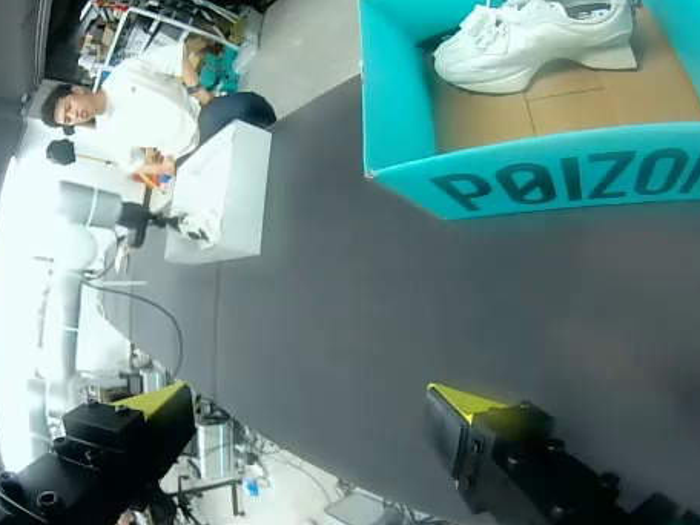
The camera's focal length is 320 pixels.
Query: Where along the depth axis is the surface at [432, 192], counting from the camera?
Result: 31 centimetres
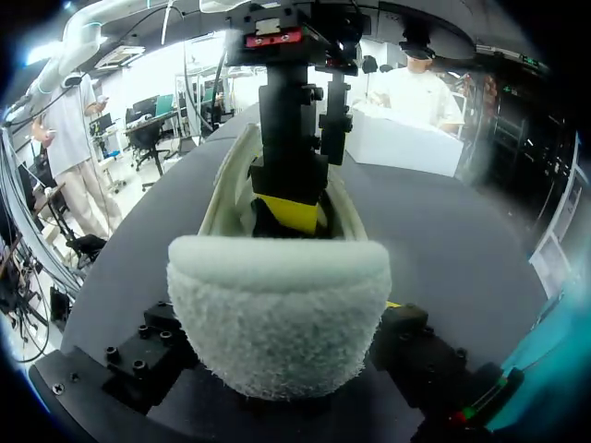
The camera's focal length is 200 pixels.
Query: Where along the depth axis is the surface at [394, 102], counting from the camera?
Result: 104 centimetres
